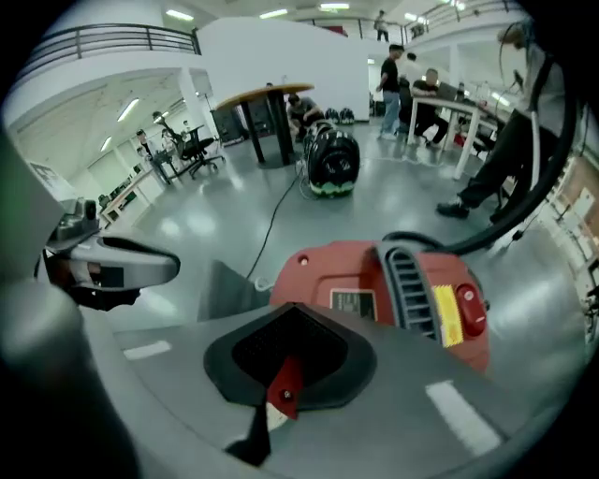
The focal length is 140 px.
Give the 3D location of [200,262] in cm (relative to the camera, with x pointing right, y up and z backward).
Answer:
(-56.1, -15.7, -70.7)

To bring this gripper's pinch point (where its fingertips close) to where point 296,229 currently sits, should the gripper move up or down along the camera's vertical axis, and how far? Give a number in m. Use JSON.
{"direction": "up", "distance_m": 0.081}

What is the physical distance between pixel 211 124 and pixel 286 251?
13.771 feet

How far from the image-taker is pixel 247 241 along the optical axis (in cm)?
74.9

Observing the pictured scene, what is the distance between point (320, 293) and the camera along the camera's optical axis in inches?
4.88

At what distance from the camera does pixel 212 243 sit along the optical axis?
78.9 cm

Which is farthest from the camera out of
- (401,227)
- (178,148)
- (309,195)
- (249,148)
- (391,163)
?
(249,148)

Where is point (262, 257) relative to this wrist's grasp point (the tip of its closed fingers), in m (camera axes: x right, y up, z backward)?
(-0.168, -0.057, -0.558)

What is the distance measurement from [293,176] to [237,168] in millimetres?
878

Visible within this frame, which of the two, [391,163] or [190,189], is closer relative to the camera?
[391,163]

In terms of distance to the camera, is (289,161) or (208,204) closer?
(208,204)

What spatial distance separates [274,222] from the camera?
2.662 ft

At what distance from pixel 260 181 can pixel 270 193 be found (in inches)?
10.59

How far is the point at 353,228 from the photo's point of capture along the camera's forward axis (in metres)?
0.685

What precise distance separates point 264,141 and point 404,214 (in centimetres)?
262.0

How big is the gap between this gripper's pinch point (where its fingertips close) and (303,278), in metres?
0.031

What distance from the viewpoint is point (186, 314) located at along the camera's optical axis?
1.683 feet

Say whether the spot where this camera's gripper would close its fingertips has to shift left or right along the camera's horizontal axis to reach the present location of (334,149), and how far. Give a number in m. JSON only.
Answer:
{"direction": "right", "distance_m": 0.183}

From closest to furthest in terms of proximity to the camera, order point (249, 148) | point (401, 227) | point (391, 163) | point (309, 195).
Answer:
point (401, 227) < point (309, 195) < point (391, 163) < point (249, 148)

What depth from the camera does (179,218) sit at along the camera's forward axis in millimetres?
1086

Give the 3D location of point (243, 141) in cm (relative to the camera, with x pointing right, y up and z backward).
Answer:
(-127.5, 217.2, -281.3)

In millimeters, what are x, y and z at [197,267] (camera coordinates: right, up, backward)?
(-576, -182, -689)

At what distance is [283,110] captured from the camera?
1.133 meters

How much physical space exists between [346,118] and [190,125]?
3.650 m

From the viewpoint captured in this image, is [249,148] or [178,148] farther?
[249,148]

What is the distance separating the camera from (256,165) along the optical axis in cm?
149.8

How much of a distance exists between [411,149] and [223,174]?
2.386 metres
